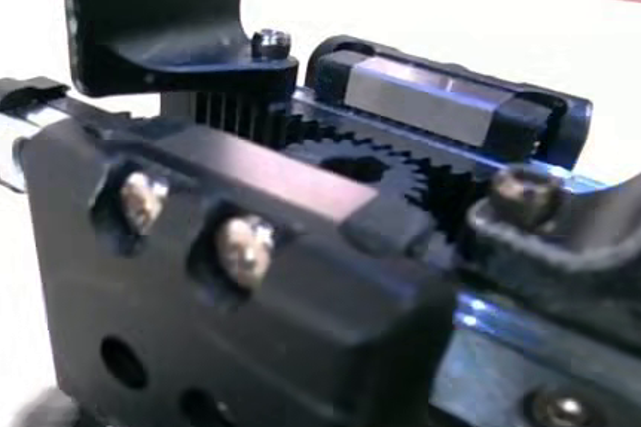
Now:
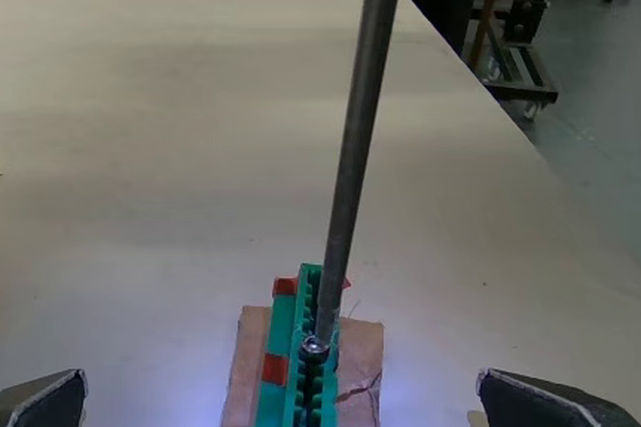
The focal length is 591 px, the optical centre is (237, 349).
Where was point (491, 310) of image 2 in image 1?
out of view
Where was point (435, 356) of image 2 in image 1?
out of view
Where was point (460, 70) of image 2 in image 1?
out of view
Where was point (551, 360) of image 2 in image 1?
out of view
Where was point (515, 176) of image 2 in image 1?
out of view
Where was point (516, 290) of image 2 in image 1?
out of view
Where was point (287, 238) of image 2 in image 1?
out of view
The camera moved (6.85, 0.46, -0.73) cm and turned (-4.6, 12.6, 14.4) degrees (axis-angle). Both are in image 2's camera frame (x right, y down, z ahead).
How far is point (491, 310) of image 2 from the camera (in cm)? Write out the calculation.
In image 1: out of view, so can't triangulate
Depth by eye ~ 13.3 cm
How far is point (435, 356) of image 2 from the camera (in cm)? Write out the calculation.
In image 1: out of view, so can't triangulate
Depth by eye ~ 12.2 cm
